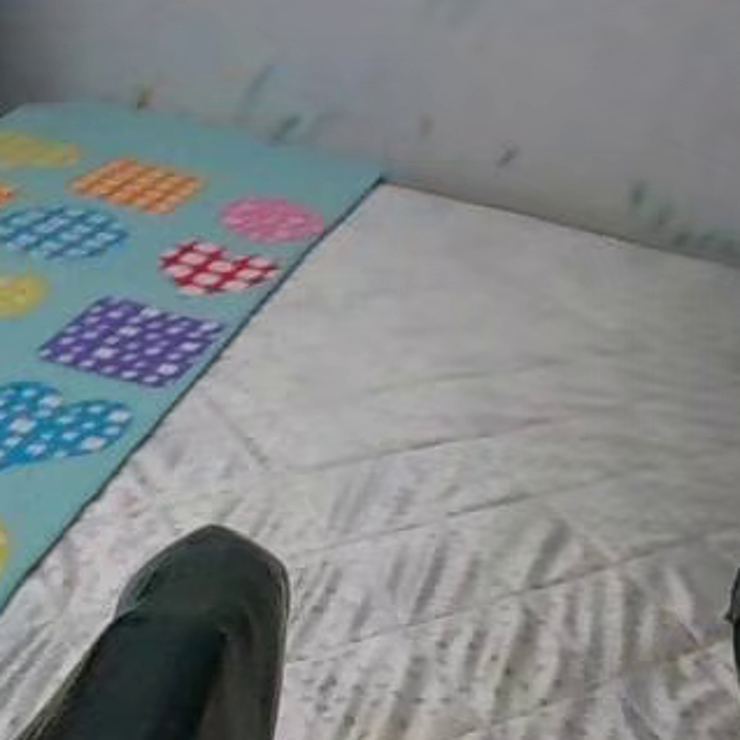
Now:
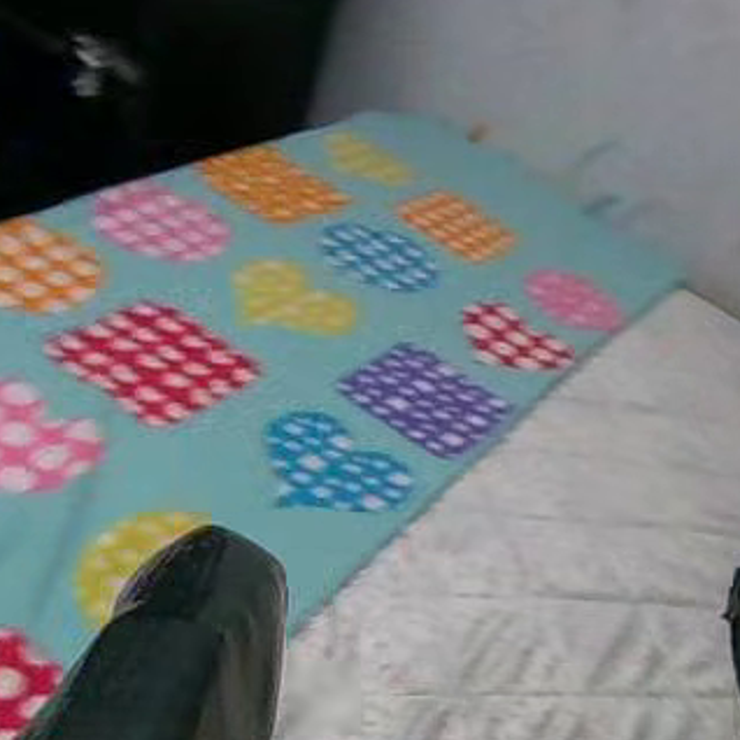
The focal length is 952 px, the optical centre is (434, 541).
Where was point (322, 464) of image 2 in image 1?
[32, 424]
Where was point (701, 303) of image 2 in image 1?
[402, 191]
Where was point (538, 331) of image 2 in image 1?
[242, 255]
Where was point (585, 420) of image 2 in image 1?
[303, 318]
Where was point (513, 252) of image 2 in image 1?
[202, 194]
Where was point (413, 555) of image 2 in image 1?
[144, 476]
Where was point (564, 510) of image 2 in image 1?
[295, 399]
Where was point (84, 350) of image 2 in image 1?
out of view
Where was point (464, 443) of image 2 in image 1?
[180, 369]
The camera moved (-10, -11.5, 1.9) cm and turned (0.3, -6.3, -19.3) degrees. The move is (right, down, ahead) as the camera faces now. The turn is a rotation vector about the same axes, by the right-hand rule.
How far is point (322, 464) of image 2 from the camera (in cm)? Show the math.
Match in image 1: (32, 424)
Lens distortion: small
With the camera's turn undone = (32, 424) rotated by (-0.3, 6.3, 19.3) degrees = (206, 329)
Disparity in y = 329 - 464 = -135 px
Pixels from centre = 329 - 541 = -212 px
Depth = (focal length * move down - pixels from centre * move ahead) / disparity = (952 * (-11.5) - (-212) * 1.9) / (-135) = (-10948 - (-402.8)) / (-135) = -10545.2 / (-135) = 78.1 cm
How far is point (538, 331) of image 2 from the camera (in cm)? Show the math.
Match in image 1: (242, 255)
Lens distortion: small
With the camera's turn undone = (242, 255) rotated by (-0.3, 6.3, 19.3) degrees = (450, 234)
Disparity in y = 234 - 331 = -97 px
Pixels from centre = 234 - 541 = -307 px
Depth = (focal length * move down - pixels from centre * move ahead) / disparity = (952 * (-11.5) - (-307) * 1.9) / (-97) = (-10948 - (-583.3)) / (-97) = -10364.7 / (-97) = 106.9 cm
